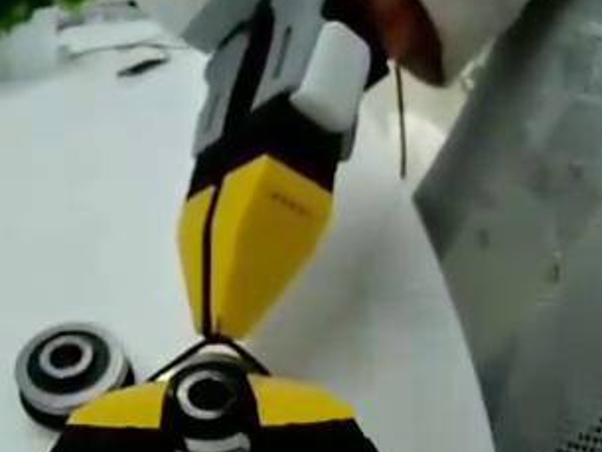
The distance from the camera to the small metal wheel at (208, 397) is 120 millimetres.
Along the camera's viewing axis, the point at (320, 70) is 126 millimetres out.
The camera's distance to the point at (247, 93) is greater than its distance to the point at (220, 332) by 35 millimetres.
